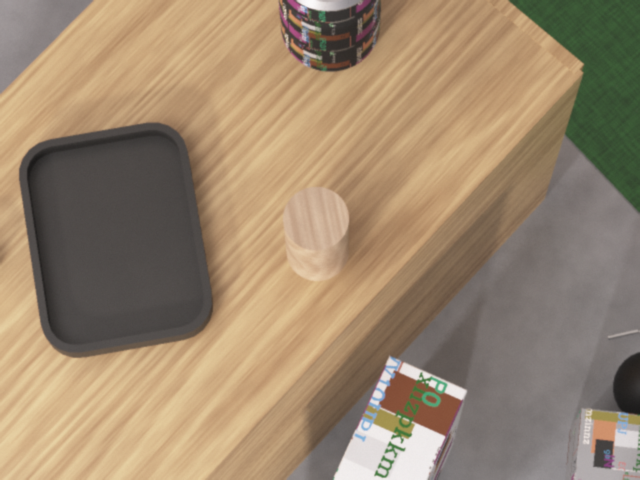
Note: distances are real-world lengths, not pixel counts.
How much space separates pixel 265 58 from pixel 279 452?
292 millimetres

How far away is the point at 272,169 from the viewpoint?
147.8cm

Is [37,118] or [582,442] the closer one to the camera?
[37,118]

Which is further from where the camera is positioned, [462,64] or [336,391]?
[336,391]

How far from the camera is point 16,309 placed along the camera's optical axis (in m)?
1.456

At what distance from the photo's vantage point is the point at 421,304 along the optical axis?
165.1 centimetres

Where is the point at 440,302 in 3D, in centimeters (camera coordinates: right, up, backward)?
(9.2, -4.8, -172.6)

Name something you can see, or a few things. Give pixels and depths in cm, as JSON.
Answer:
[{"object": "tray", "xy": [115, 240], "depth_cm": 146.4}]

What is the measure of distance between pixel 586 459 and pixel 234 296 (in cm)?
33.3

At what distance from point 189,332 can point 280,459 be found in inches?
8.98

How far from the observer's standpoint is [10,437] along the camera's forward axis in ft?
4.706

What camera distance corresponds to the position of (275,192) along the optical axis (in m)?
1.474

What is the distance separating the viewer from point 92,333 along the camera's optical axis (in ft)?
4.750

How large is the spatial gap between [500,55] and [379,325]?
20.7 centimetres

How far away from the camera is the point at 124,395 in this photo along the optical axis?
1440 millimetres

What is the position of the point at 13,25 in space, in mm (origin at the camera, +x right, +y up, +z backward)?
(-249, 174, -1830)

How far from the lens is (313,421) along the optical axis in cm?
163.0

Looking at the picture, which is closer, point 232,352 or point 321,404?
point 232,352
